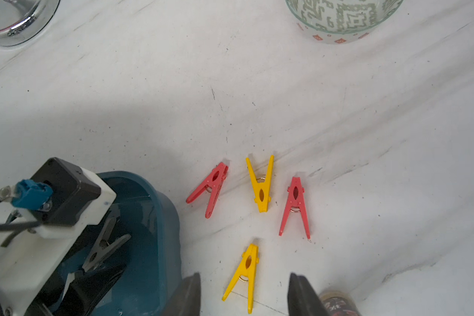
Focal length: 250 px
Does the small round jar have to shift right or left so it's in the horizontal middle of the photo?
Left

In the camera frame, which vertical direction should the end effector take to reach the small round jar: down or up?
Down

